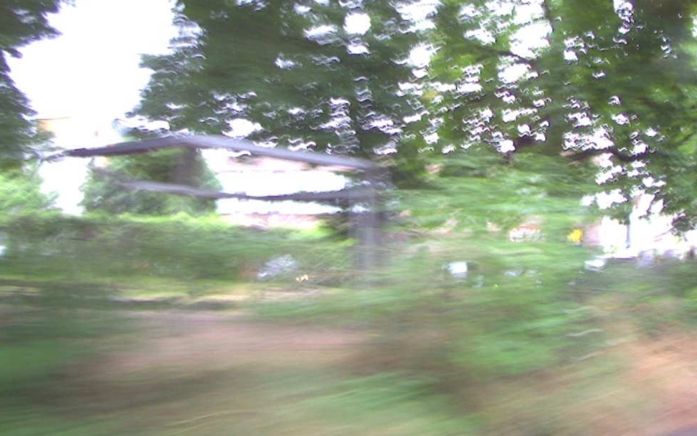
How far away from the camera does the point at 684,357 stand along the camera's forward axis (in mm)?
7480

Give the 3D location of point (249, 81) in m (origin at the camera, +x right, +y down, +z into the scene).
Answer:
(-0.65, -0.87, 4.82)

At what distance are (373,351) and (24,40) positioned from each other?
354 cm

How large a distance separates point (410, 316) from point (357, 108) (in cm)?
1038

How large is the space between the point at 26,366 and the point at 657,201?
22.8 metres

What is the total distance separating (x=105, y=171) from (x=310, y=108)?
4.53 m

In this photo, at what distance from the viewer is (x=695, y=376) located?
681cm

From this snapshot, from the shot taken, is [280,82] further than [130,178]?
No

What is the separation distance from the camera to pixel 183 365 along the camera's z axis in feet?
18.7

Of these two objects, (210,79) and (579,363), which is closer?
(210,79)

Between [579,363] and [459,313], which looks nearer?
[459,313]

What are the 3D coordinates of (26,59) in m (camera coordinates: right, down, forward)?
(-1.58, -0.75, 3.67)

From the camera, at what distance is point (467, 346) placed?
5331mm

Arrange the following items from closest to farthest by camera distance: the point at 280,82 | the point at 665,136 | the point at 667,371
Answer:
1. the point at 280,82
2. the point at 667,371
3. the point at 665,136

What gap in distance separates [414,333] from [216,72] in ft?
9.51

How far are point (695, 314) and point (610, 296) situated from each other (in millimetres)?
1184

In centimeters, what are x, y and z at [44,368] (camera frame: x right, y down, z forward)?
(-183, 88, 438)

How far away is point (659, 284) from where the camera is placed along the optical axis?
9278 millimetres

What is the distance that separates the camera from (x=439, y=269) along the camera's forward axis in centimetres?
567

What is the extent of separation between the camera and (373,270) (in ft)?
17.0

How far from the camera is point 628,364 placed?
257 inches

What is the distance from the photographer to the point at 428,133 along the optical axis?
27279mm

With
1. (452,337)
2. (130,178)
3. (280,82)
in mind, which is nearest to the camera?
(280,82)
